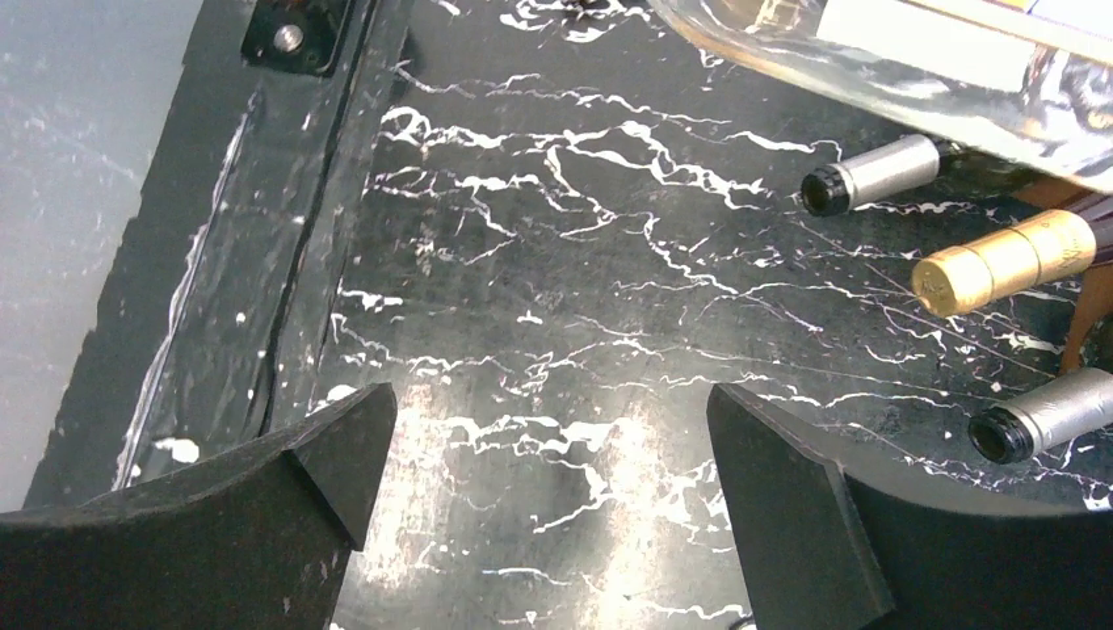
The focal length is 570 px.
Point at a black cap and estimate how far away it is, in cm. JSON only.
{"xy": [824, 193], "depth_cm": 31.0}
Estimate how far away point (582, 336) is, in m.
0.38
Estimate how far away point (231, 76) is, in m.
0.42
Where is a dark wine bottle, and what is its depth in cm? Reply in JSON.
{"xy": [1057, 243], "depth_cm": 23.6}
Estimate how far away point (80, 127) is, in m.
0.41
